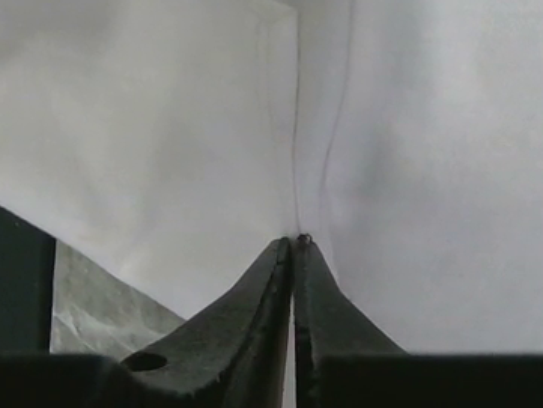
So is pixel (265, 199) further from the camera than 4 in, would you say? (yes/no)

yes

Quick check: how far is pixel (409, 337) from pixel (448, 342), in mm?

11 mm

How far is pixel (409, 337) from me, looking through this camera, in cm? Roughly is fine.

17 cm

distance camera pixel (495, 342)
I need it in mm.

161 mm

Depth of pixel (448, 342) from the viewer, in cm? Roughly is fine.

16 cm

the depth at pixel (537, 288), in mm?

150 mm

